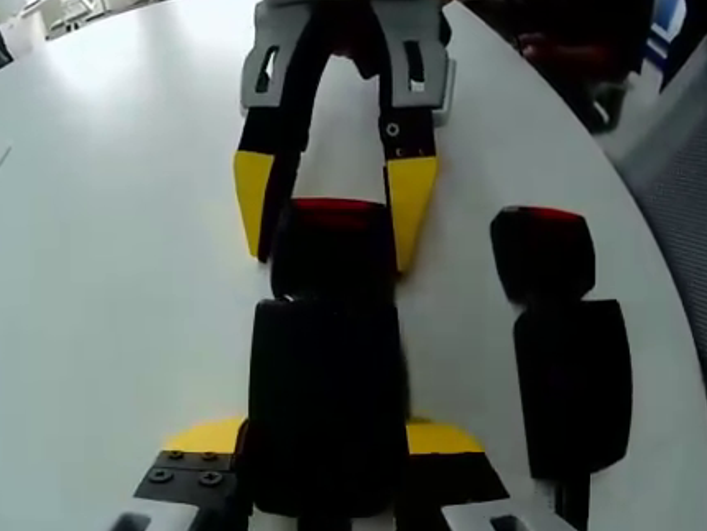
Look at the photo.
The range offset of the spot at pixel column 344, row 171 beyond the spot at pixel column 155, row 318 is 2.1 inches.
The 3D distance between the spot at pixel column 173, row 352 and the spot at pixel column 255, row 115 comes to 4.4 inches.
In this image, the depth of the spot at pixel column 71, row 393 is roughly 4.5 inches.
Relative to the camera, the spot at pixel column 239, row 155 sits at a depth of 5.6 inches.
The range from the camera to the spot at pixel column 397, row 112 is 5.1 inches.
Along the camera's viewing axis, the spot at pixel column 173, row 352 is 5.2 inches out.
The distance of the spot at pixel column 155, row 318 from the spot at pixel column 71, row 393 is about 2.3 inches.
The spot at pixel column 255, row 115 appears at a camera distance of 5.5 inches.
